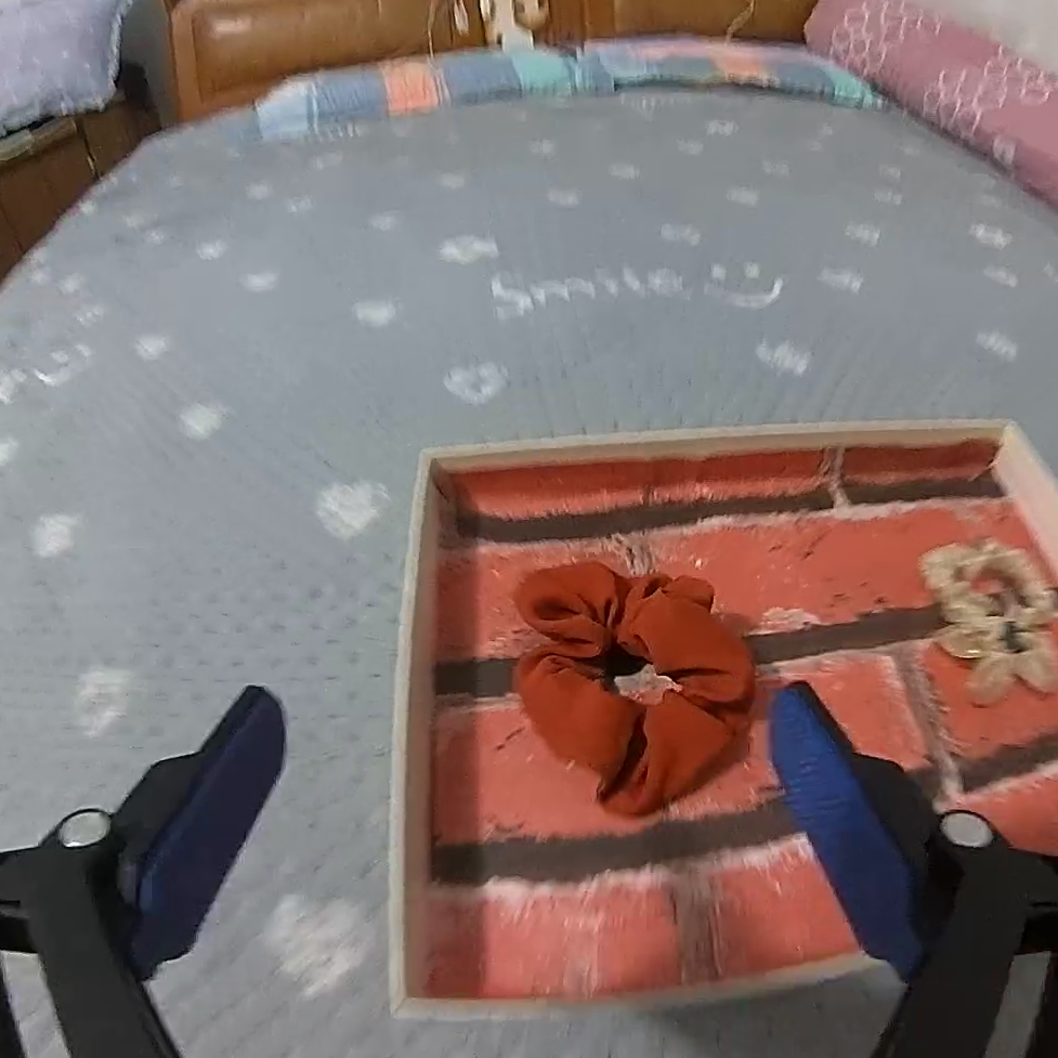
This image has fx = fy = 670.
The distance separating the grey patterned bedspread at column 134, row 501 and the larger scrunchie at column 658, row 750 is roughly 33.0 centimeters.
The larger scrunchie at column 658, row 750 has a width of 7.4 centimeters.
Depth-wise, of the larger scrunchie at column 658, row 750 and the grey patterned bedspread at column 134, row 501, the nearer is the larger scrunchie.
